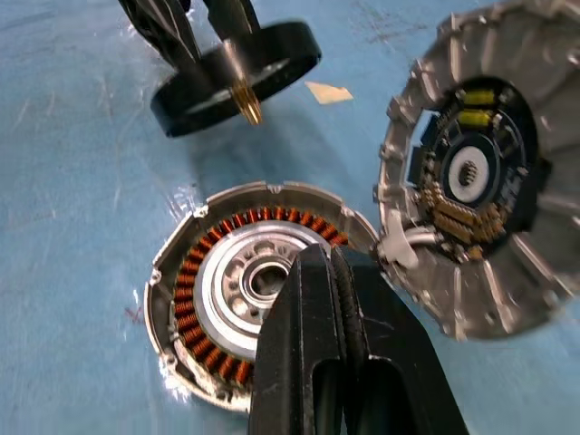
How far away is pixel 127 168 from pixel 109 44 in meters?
0.16

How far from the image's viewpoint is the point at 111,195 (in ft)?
0.70

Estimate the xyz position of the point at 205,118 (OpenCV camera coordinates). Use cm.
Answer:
(-4.6, -5.7, 20.5)

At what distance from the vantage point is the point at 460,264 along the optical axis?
0.10 metres

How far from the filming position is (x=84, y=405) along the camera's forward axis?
0.15m

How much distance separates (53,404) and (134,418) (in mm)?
36

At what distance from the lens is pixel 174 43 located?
154 mm

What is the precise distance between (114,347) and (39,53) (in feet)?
0.93

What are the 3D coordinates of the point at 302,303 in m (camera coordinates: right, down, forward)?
(0.003, 0.017, 0.071)

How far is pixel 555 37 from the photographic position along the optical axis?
8.0 cm

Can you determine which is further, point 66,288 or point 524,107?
point 66,288

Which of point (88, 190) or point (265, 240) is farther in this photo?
point (88, 190)

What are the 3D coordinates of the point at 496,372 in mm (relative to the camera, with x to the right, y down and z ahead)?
(87, 63, 147)

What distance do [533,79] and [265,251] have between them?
10.3cm

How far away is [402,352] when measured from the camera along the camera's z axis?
6.1cm

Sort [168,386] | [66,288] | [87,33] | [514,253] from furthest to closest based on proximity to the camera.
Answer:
1. [87,33]
2. [66,288]
3. [168,386]
4. [514,253]

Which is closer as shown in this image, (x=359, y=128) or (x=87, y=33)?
(x=359, y=128)

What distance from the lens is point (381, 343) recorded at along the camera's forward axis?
0.204ft

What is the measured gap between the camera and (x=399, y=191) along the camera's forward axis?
0.14 m

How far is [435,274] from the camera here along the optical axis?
0.370 ft

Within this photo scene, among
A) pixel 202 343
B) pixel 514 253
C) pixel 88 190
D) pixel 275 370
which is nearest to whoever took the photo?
pixel 275 370

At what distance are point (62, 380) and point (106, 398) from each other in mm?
23

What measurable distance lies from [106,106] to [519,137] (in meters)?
0.26
